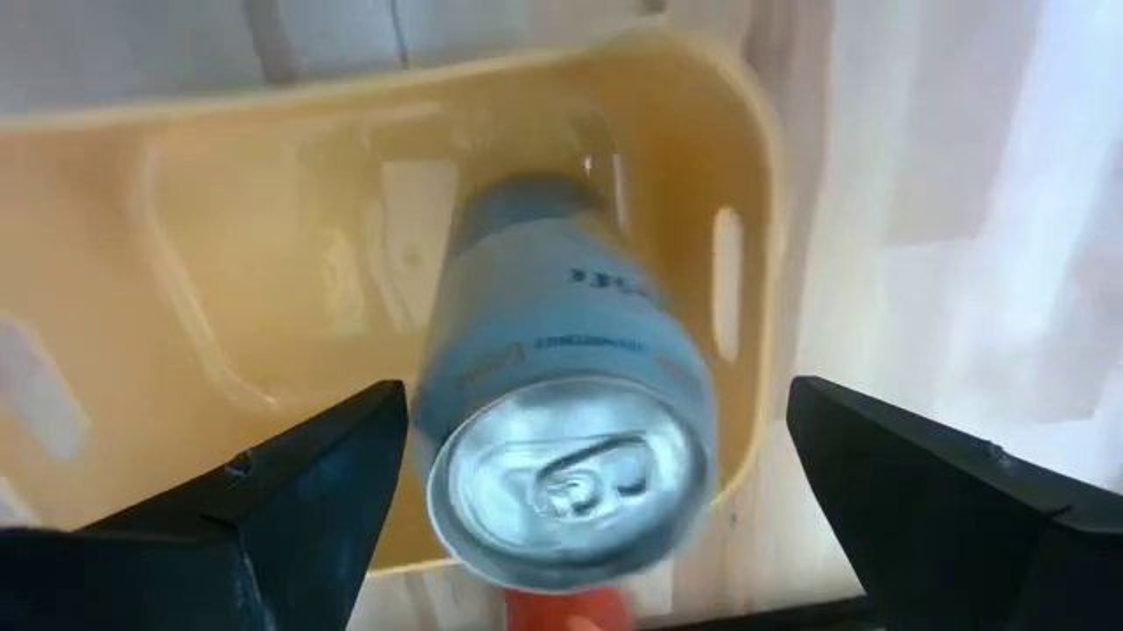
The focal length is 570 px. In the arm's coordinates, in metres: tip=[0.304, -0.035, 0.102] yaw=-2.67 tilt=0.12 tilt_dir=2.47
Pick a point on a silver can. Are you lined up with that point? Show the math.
Silver can: at (558, 407)
Going straight down, the gripper lands at: (618, 412)
Offset right in the image ≈ -0.011 m
Offset up in the image ≈ 0.007 m
Image right, in the arm's axes = (cos(yaw), sin(yaw)) = (cos(-2.67), sin(-2.67)) = (-0.891, -0.454)
Image up, in the arm's axes = (-sin(yaw), cos(yaw)) = (0.454, -0.891)
Move = offset right × image right + offset up × image up = -0.011 × (-0.891, -0.454) + 0.007 × (0.454, -0.891) = (0.013, -0.001) m
New position = tip + move = (0.304, -0.035) + (0.013, -0.001) = (0.317, -0.036) m
Length of the move = √(0.013² + (-0.001)²) = 0.013 m
Lined up (within 0.02 m)? 0.013 < 0.02, so yes
